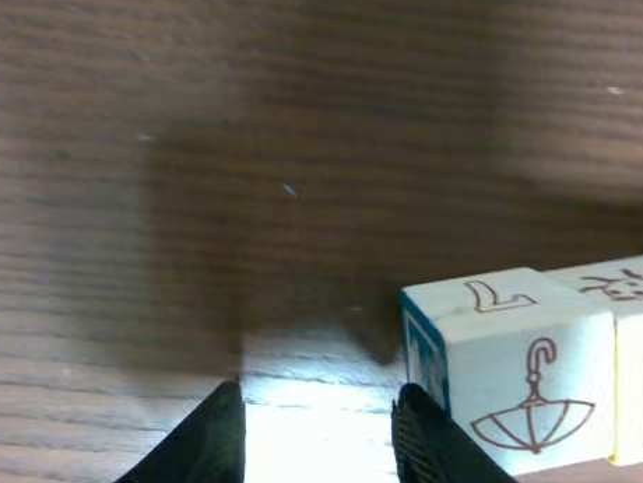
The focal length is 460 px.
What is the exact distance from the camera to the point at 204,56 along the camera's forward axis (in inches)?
3.60

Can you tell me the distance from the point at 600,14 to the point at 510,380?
0.260 ft

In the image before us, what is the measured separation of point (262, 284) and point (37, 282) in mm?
48

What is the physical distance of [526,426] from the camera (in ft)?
0.26

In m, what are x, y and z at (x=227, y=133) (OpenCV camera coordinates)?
(-0.020, -0.022, 0.095)

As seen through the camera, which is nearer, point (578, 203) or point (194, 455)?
point (194, 455)

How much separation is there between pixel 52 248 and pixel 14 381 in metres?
0.03

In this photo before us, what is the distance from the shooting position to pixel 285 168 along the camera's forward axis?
9.7 centimetres

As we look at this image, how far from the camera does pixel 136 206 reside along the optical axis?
0.314 ft

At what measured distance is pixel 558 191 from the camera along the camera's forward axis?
0.337 feet

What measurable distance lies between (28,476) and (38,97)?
0.285 ft

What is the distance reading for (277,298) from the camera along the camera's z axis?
0.10 metres

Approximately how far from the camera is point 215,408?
79mm

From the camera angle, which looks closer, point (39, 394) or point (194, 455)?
point (194, 455)

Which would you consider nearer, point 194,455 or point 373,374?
point 194,455

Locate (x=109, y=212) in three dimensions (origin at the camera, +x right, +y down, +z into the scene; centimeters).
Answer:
(-4.5, -0.6, 9.6)

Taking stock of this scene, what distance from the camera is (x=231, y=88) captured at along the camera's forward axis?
0.09 metres

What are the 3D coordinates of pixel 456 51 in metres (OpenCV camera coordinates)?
(0.028, -0.040, 0.095)

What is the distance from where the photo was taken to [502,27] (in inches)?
3.75

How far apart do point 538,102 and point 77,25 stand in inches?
3.80

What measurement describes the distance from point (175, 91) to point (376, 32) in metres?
0.04
